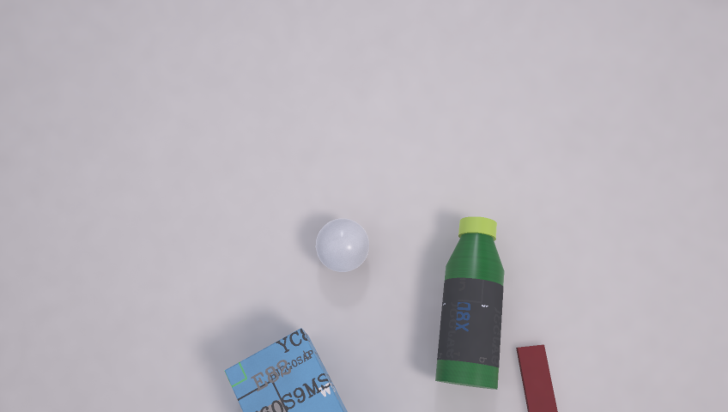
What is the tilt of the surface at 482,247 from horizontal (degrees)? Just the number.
22
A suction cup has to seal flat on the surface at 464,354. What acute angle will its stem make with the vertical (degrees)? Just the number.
17
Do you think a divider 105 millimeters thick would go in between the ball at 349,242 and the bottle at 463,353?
no
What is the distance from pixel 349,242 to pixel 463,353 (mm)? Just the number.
117
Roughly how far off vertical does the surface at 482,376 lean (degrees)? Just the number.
72
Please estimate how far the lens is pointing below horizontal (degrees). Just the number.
72
